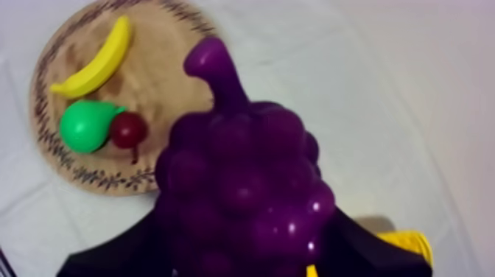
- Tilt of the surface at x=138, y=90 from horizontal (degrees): 2°
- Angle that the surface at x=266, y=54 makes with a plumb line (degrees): 90°
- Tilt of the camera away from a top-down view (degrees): 14°
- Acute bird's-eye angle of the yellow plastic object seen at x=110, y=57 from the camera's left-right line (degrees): 46°
